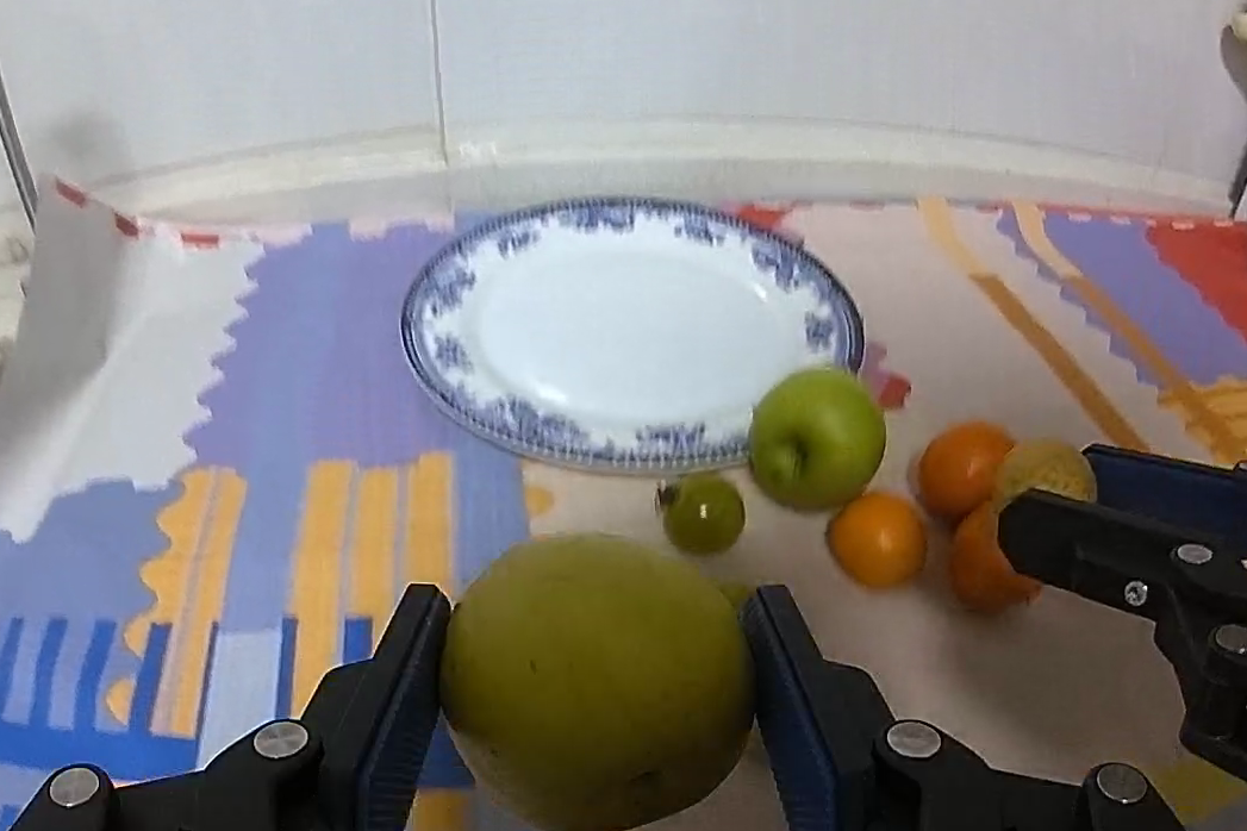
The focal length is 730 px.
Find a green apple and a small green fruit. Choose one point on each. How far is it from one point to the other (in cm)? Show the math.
Green apple: at (816, 436), depth ≈ 23.5 cm
Small green fruit: at (706, 513), depth ≈ 24.1 cm
Gap in the image plane ≈ 4.4 cm
Depth gap = 24.1 − 23.5 = 0.6 cm
Total distance = √(gap in the image plane² + depth gap²) = √(4.4² + 0.6²) = 4.4 cm
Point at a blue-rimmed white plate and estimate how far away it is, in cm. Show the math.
Position in the image: (474, 345)
Opposite edges: (403, 313), (864, 359)
Size in pixels = √((864 − 403)² + (359 − 313)²) = 463 px
Actual size ≈ 21.7 cm
Distance = focal length × actual size / size in pixels = 730 × 21.7 / 463 = 34.2 cm
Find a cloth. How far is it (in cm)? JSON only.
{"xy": [319, 345], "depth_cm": 34.1}
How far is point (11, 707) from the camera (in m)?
0.184
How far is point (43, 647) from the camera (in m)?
0.204
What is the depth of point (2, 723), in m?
0.179
